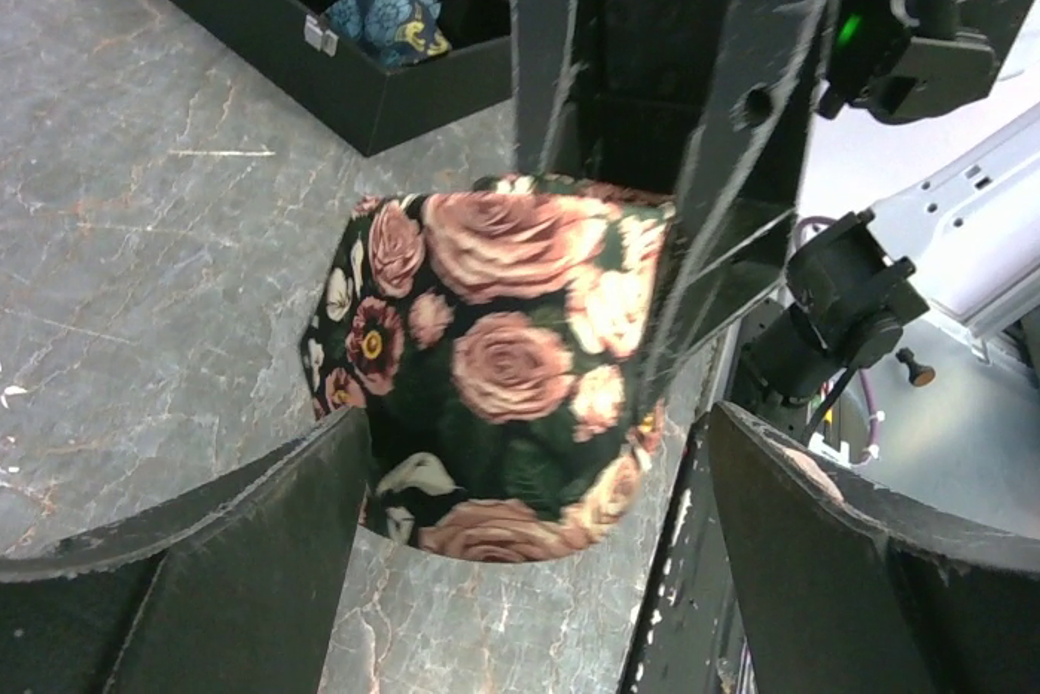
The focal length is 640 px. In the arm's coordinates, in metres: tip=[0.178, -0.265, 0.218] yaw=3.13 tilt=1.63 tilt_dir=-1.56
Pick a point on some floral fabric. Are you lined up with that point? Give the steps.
Floral fabric: at (475, 337)
Spot straight below the gripper: (535, 418)
Error right in the picture ≈ -0.021 m
Error up in the picture ≈ -0.003 m
Picture right, in the arm's axes = (cos(yaw), sin(yaw)) = (cos(3.13), sin(3.13)) = (-1.000, 0.012)
Picture up, in the arm's axes = (-sin(yaw), cos(yaw)) = (-0.012, -1.000)
Move = error right × picture right + error up × picture up = -0.021 × (-1.000, 0.012) + (-0.003) × (-0.012, -1.000) = (0.021, 0.003) m
Goal = tip + move = (0.178, -0.265) + (0.021, 0.003) = (0.199, -0.262) m
Distance to move = √(0.021² + 0.003²) = 0.021 m
Lined up (within 0.02 m)? 0.021 ≥ 0.02, so no
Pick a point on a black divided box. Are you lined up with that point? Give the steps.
Black divided box: at (383, 104)
Spot straight below the gripper: (535, 418)
Error right in the picture ≈ -0.069 m
Error up in the picture ≈ 0.368 m
Picture right, in the arm's axes = (cos(yaw), sin(yaw)) = (cos(3.13), sin(3.13)) = (-1.000, 0.012)
Picture up, in the arm's axes = (-sin(yaw), cos(yaw)) = (-0.012, -1.000)
Move = error right × picture right + error up × picture up = -0.069 × (-1.000, 0.012) + 0.368 × (-0.012, -1.000) = (0.065, -0.369) m
Goal = tip + move = (0.178, -0.265) + (0.065, -0.369) = (0.243, -0.634) m
Distance to move = √(0.065² + (-0.369)²) = 0.375 m
Lined up (within 0.02 m)? 0.375 ≥ 0.02, so no
